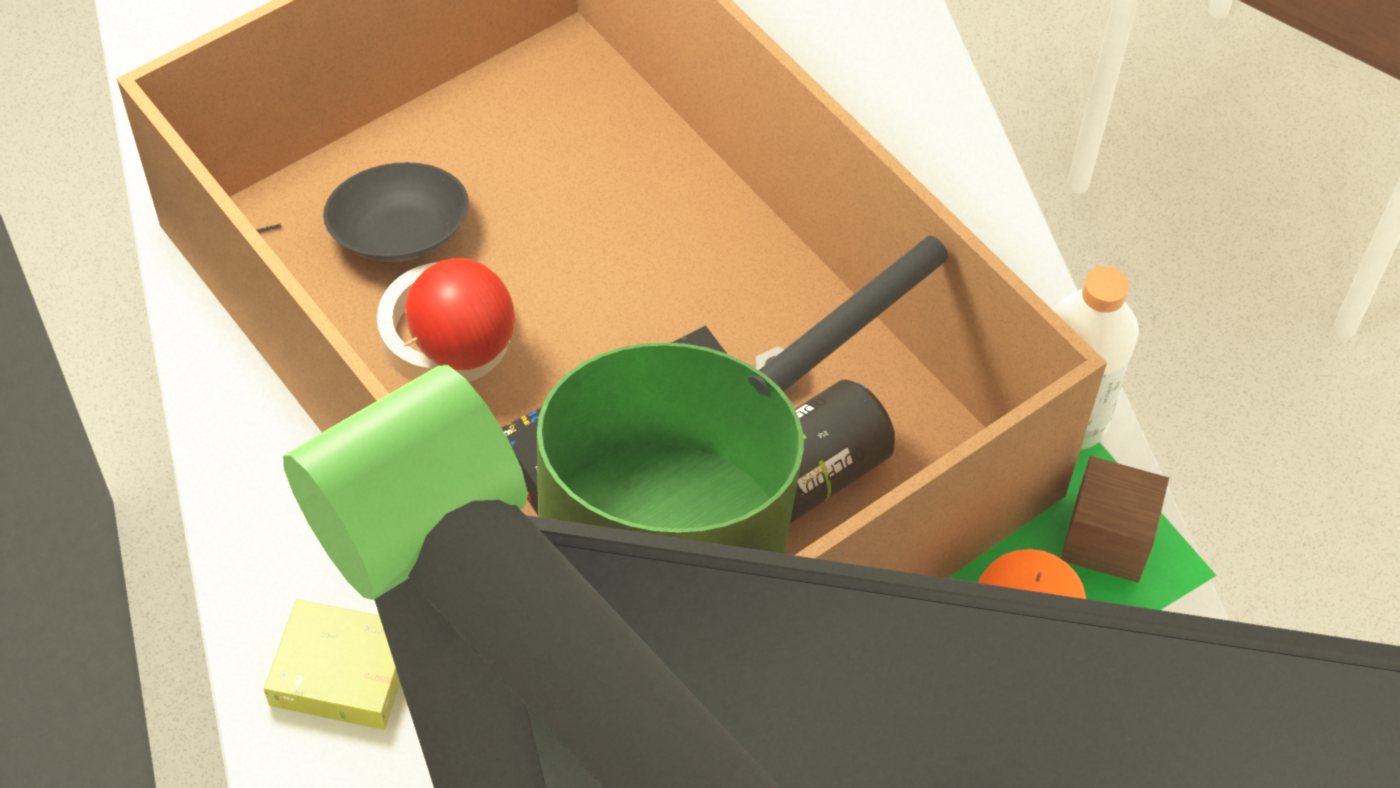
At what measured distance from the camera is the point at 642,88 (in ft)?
5.847

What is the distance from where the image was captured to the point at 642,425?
1.501 meters

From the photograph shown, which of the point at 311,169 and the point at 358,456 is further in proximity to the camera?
the point at 311,169

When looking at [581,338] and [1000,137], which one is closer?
[581,338]

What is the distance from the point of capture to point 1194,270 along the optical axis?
9.011ft

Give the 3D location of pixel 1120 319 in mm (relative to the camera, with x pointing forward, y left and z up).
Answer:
(1496, -287, 51)

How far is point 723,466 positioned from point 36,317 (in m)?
0.968

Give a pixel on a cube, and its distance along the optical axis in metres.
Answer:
[1115,519], 1.503 metres

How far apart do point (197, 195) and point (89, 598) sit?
71.7 centimetres

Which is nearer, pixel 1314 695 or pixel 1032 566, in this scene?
pixel 1314 695

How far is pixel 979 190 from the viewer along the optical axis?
68.31 inches

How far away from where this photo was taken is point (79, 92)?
9.416ft

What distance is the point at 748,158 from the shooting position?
5.586 feet

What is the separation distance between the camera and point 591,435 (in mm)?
1485

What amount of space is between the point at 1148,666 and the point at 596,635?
0.925 feet

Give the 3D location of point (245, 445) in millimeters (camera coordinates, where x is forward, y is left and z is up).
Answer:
(1589, 329, -37)

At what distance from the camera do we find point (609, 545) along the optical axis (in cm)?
97.8

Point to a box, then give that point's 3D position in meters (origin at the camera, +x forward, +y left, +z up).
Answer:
(334, 666), at (1.463, 0.244, -0.182)

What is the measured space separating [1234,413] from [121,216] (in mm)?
1396
